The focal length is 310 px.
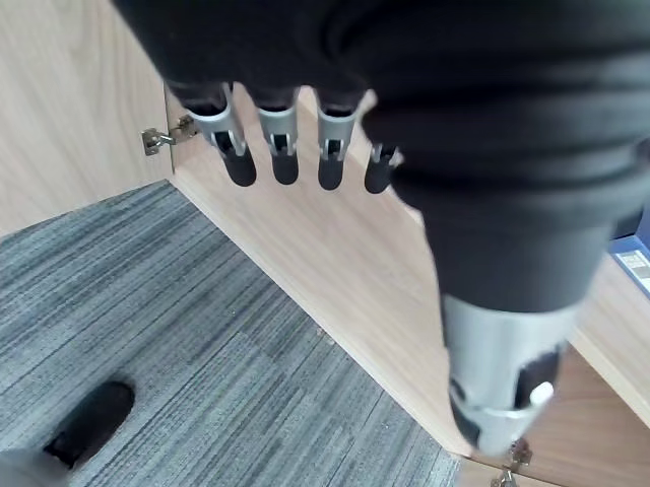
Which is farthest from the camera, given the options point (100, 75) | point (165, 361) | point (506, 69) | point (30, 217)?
point (165, 361)

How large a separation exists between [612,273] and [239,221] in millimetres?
546

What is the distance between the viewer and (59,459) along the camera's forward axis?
0.406 metres

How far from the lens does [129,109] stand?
1.230 ft

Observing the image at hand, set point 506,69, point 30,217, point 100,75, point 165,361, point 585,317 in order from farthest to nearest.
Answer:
point 165,361
point 30,217
point 100,75
point 585,317
point 506,69

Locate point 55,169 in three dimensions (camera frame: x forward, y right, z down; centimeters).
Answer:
(38.8, -35.0, -10.3)

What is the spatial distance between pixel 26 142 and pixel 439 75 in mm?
457

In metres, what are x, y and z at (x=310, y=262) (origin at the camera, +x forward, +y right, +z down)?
(0.607, -0.043, 0.022)

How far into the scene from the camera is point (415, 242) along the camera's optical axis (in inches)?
28.43

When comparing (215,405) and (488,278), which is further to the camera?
(215,405)

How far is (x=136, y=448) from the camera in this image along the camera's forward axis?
462 millimetres

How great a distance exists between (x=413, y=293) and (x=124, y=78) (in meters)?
0.601

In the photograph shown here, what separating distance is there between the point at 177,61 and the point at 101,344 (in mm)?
563

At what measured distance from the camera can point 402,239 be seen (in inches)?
27.90

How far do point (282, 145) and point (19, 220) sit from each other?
0.498m

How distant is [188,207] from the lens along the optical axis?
60.7cm

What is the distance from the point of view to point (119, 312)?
0.507m

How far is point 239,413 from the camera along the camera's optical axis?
0.530 meters

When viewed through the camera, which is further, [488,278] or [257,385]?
[257,385]

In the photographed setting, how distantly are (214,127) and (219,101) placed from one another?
0.061ft

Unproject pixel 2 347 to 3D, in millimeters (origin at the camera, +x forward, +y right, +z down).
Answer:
(435, -475, 140)

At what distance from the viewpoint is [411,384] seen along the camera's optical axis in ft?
2.006

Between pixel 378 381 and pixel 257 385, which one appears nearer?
pixel 257 385
